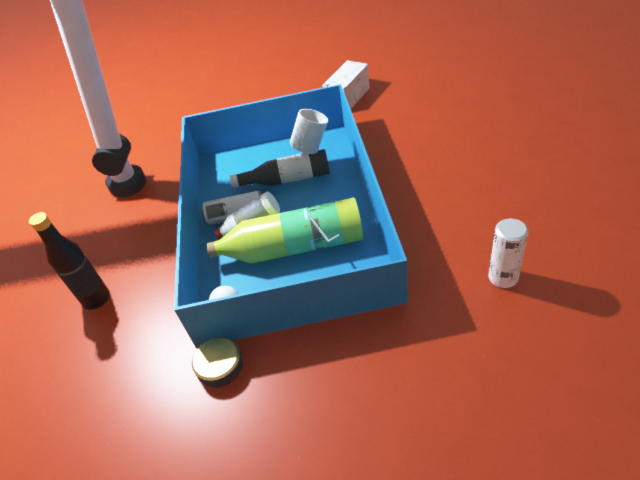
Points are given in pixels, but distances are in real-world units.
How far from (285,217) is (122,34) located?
1376 mm

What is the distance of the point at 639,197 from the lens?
1076 mm

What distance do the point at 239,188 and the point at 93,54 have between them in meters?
0.416

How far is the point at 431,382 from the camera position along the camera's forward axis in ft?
2.828

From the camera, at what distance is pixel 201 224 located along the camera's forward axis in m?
1.197

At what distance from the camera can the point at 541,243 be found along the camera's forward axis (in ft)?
3.376

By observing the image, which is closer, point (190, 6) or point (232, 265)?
point (232, 265)

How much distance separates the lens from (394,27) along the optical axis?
1732mm

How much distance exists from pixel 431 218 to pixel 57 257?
735 mm

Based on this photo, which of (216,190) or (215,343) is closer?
(215,343)

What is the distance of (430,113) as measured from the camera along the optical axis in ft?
4.512

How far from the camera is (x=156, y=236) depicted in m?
1.194

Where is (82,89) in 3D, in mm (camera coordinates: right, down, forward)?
(-501, -317, 1113)

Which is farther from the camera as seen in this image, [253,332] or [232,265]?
[232,265]

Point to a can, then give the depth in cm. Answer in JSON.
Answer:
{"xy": [508, 252], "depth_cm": 89.6}

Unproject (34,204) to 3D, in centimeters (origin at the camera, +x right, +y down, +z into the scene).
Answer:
(-72.4, -9.0, 133.9)

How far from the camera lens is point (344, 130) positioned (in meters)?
1.370

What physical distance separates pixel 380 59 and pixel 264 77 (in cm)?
35.8
